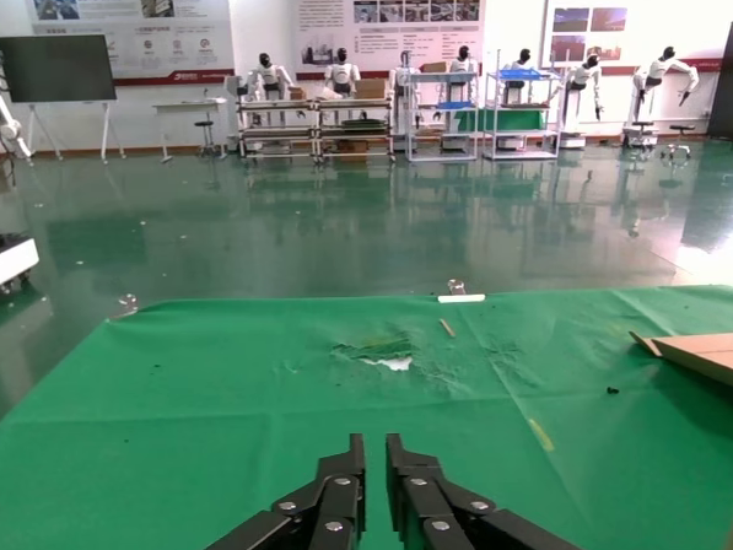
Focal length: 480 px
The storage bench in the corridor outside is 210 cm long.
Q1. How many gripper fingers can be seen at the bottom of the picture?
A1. There are two gripper fingers.

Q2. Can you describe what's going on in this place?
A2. A dark two-fingered gripper points out over a wrinkled, torn green sheet, with a piece of cardboard lying at the right. Beyond it is a wide, shiny green floor, and along the far wall stand black-and-white humanoid robots, shelving racks and large posters.

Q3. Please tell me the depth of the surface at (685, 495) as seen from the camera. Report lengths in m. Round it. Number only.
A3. 0.4

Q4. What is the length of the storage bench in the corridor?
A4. The storage bench in the corridor is 210 cm long.

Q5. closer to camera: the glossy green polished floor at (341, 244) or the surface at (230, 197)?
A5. glossy green polished floor at (341, 244)

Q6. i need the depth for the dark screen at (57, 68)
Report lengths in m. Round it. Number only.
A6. 5.0

